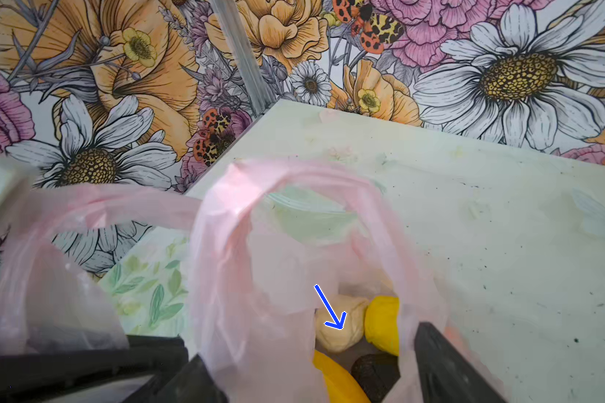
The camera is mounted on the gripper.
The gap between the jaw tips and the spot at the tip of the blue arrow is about 23.8 centimetres.
